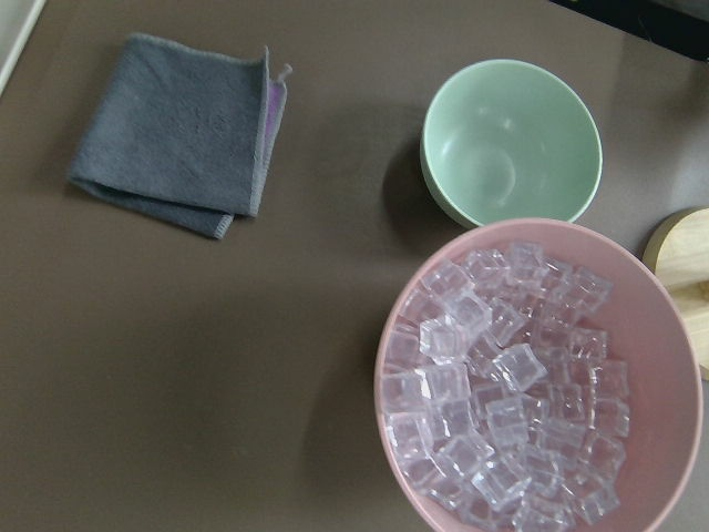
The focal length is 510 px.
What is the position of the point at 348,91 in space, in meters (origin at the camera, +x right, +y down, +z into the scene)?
(-0.006, -0.145, 0.428)

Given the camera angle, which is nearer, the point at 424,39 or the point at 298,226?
the point at 298,226

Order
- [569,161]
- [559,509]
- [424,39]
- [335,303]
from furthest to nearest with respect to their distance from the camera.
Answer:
[424,39], [569,161], [335,303], [559,509]

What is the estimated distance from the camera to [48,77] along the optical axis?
0.39 metres

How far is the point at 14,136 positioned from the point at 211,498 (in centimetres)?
29.5

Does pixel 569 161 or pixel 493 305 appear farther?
pixel 569 161

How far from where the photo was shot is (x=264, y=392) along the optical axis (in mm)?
361

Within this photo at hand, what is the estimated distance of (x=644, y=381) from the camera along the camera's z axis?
34.7 centimetres

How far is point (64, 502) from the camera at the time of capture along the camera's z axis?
0.33 metres

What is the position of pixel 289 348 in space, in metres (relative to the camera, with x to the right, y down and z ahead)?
(-0.048, 0.061, 0.371)

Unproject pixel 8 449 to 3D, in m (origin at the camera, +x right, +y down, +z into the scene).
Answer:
(-0.224, 0.119, 0.328)

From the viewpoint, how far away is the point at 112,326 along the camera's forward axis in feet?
1.17

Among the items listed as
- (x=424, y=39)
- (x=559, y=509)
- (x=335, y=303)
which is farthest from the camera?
(x=424, y=39)

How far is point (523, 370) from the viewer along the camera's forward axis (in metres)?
0.36

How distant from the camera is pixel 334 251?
1.291 ft

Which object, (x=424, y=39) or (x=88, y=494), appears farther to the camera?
(x=424, y=39)

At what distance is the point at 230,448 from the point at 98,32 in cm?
33.6

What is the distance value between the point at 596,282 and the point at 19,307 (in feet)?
1.30

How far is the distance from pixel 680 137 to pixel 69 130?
0.52 meters

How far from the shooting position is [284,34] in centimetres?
43.2

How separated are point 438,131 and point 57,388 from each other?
0.33m

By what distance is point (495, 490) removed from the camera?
328 mm

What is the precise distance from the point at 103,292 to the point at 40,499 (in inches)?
5.39
